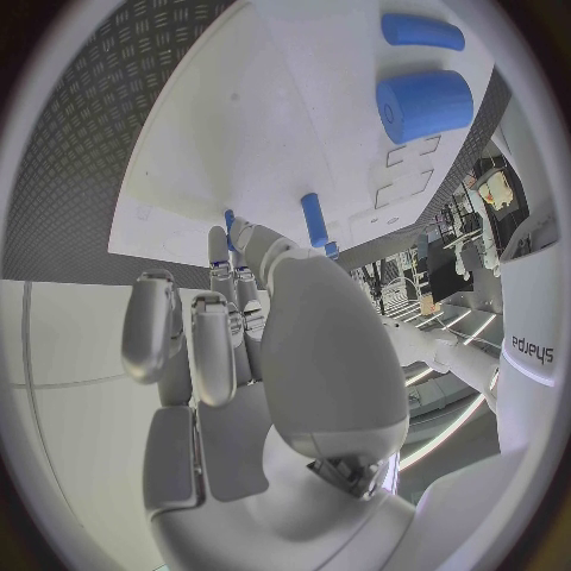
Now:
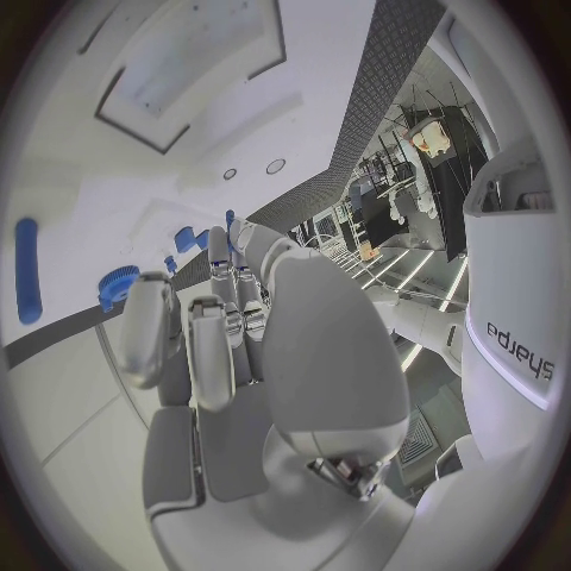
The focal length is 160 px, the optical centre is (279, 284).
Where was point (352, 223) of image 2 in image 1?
[416, 271]
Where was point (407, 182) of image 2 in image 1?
[474, 234]
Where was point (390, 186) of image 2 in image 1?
[457, 237]
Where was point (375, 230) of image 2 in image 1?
[438, 283]
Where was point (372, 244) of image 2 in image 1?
[434, 298]
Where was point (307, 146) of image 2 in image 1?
[415, 198]
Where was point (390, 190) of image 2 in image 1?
[457, 242]
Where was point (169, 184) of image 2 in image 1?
[347, 197]
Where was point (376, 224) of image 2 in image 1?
[440, 276]
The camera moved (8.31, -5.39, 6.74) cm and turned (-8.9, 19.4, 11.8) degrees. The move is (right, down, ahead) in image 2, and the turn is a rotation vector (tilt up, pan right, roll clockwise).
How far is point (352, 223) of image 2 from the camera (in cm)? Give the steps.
In image 1: (416, 271)
Lens distortion: too large to triangulate
Depth ≈ 288.1 cm
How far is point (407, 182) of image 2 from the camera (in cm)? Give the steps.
In image 1: (474, 234)
Lens distortion: too large to triangulate
Depth ≈ 148.0 cm
